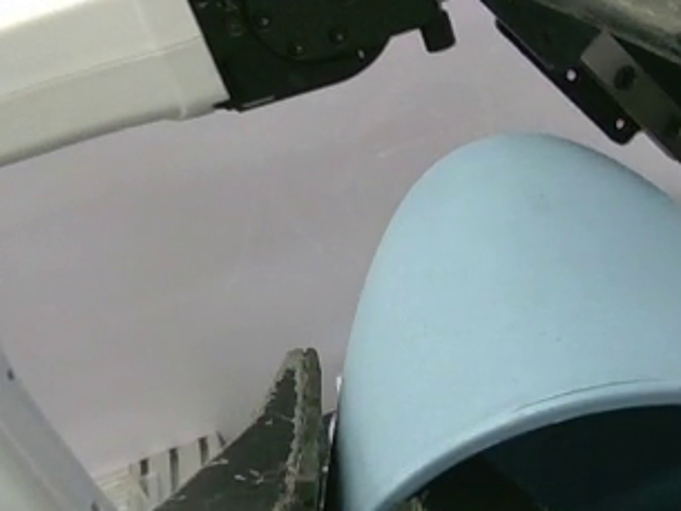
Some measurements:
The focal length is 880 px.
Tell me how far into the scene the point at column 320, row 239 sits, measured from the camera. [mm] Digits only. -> 766
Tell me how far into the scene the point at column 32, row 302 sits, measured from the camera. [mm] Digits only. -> 745
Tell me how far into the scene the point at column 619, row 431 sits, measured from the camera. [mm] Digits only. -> 142
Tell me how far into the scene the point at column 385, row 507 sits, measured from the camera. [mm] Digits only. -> 88
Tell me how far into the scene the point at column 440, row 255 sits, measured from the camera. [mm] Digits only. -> 120
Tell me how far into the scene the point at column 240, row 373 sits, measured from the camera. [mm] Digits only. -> 813
